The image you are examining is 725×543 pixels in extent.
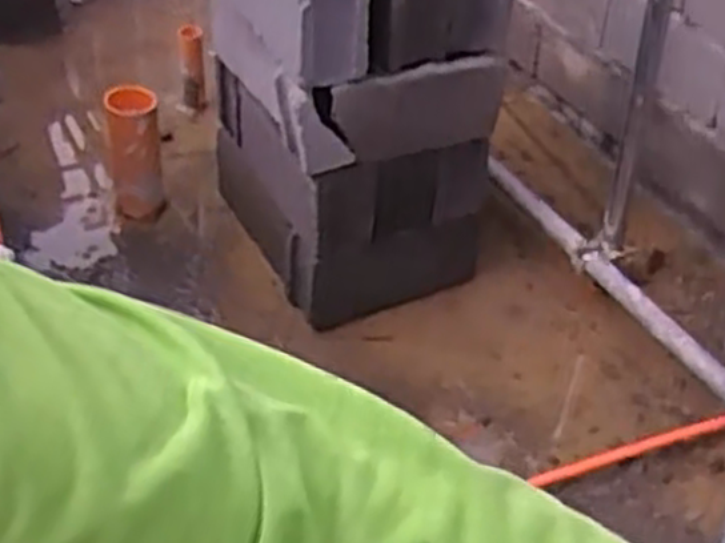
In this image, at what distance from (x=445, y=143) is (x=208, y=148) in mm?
767

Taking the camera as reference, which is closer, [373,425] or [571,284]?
[373,425]

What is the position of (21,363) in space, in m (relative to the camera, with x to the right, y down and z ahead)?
(-0.085, 0.023, 0.271)

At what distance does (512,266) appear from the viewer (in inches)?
85.32

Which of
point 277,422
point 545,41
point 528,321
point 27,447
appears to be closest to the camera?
point 27,447

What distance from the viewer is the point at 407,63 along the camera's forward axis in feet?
5.776

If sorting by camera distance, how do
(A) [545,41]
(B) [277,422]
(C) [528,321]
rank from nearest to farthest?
(B) [277,422] < (C) [528,321] < (A) [545,41]

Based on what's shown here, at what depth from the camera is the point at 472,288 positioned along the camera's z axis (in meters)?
2.087

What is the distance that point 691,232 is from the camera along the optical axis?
7.697ft

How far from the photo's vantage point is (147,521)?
272mm

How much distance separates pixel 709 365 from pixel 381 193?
68.1 centimetres

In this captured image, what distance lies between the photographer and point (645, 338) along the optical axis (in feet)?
6.698

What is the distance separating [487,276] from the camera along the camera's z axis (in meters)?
2.138

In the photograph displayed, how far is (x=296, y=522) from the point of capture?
0.299m

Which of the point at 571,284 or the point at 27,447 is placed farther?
the point at 571,284

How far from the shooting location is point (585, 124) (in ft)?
8.337

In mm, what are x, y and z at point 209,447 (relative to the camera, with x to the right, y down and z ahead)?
(-41, 47, 289)

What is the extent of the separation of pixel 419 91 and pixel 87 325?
155.4 cm

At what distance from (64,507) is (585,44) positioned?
2.322m

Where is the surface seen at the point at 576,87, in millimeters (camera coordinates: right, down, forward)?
(525, -453, 2520)

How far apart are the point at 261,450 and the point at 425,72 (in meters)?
1.548

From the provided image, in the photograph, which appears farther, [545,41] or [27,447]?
[545,41]

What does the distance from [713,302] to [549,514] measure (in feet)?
6.827
